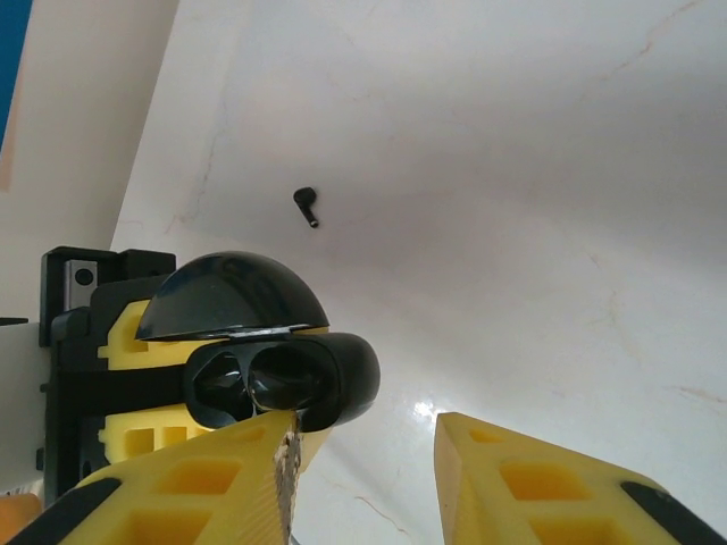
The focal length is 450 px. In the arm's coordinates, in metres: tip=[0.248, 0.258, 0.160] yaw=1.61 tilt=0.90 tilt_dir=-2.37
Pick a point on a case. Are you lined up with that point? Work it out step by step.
Case: pixel (284, 382)
Spot straight below the gripper: (367, 432)
Offset right in the picture ≈ -0.010 m
Offset up in the picture ≈ 0.010 m
Picture right, in the arm's axes = (cos(yaw), sin(yaw)) = (cos(1.61), sin(1.61)) = (-0.039, 0.999)
Picture up, in the arm's axes = (-sin(yaw), cos(yaw)) = (-0.999, -0.039)
Move = offset right · picture right + offset up · picture up = -0.010 · (-0.039, 0.999) + 0.010 · (-0.999, -0.039) = (-0.010, -0.010) m
Goal = tip + move = (0.248, 0.258) + (-0.010, -0.010) = (0.238, 0.248) m
Length of the move = √((-0.010)² + (-0.010)²) = 0.014 m
Lined up (within 0.02 m)? 0.014 < 0.02, so yes
